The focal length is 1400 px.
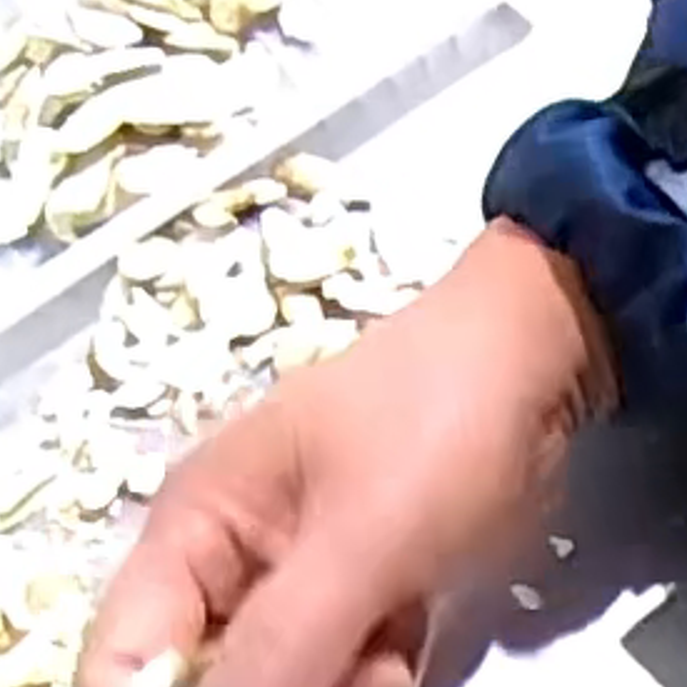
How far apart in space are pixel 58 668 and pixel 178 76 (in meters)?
0.198

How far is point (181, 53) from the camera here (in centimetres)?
47.0

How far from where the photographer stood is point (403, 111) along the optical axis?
1.567 feet

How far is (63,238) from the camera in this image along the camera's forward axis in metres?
0.457

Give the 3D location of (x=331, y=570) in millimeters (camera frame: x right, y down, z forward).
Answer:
(-2, 45, 279)

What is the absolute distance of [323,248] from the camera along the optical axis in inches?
17.36

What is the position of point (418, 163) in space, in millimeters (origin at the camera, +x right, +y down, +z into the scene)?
(25, -60, 466)

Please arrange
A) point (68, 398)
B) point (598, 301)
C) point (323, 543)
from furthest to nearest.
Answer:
1. point (68, 398)
2. point (598, 301)
3. point (323, 543)

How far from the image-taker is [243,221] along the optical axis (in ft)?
1.492

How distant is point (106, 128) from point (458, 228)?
0.121 metres

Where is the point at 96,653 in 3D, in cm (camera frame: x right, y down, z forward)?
(-5.1, 6.4, 29.1)

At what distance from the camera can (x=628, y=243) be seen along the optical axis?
0.303 m

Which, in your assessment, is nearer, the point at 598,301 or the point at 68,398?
the point at 598,301

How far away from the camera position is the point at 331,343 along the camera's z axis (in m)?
0.430

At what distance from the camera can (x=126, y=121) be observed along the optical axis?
0.460 meters

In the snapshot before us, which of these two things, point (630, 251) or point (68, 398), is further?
point (68, 398)

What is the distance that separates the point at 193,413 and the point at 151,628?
0.454ft

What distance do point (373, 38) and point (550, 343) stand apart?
20.8 centimetres

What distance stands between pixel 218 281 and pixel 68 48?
100 millimetres

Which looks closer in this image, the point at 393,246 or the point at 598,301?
the point at 598,301

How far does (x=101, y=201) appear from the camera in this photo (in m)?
0.460

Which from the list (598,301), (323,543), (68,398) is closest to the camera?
(323,543)

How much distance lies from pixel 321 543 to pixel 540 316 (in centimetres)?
7.3
